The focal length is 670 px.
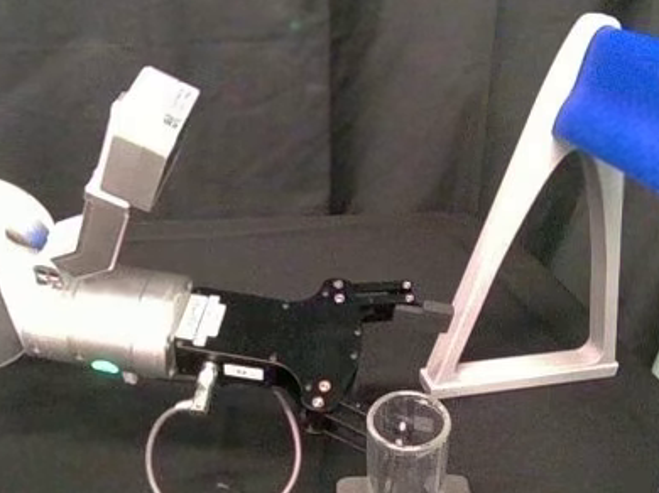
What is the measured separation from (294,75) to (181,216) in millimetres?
213

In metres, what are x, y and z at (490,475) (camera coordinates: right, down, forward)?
(0.108, 0.153, 0.433)

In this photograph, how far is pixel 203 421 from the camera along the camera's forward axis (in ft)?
1.52

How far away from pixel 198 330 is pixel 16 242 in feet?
0.35

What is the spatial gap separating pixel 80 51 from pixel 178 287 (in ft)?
1.46

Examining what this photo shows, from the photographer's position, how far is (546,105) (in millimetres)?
424

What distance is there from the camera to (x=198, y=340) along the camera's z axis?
346 mm

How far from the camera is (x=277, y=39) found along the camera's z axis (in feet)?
2.34

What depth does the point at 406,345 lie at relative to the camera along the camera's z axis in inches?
22.08

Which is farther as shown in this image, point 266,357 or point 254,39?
point 254,39

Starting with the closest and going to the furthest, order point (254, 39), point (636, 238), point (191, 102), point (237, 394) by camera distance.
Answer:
point (191, 102), point (237, 394), point (254, 39), point (636, 238)

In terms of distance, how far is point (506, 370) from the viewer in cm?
51.8

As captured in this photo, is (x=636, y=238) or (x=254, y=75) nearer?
(x=254, y=75)

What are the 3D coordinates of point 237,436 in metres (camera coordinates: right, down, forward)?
(-0.063, 0.130, 0.449)

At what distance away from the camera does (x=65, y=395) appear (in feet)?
1.59

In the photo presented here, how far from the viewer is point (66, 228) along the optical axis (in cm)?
32.9

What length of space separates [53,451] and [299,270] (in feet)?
1.04

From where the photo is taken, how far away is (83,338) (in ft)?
1.12

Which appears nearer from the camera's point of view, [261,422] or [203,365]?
[203,365]

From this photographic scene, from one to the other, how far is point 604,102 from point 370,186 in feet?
1.47

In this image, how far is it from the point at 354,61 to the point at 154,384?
0.43m

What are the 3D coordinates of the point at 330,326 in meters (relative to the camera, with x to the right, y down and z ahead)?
(0.001, 0.044, 0.362)

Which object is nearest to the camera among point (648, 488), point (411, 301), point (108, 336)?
point (108, 336)
